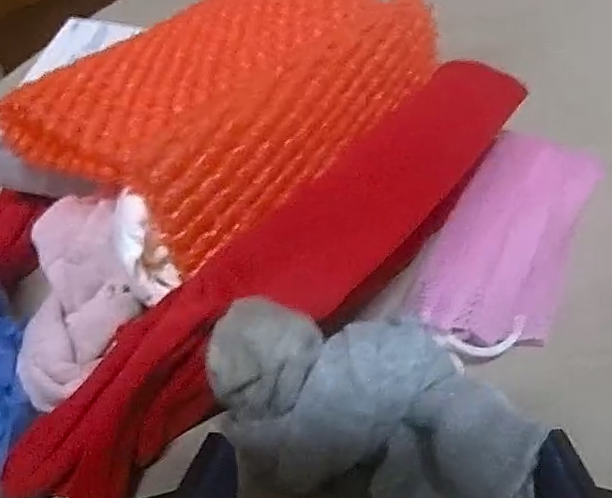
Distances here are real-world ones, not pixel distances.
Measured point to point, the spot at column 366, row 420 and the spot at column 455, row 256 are 0.061 meters apart.
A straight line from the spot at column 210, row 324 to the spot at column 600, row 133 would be 0.175 meters long.
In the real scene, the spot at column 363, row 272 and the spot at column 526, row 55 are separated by 0.188 meters, point to point.
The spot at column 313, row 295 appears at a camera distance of 0.139 meters.
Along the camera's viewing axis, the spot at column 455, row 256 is 0.159 meters out.
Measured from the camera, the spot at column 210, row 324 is 0.135 meters away.
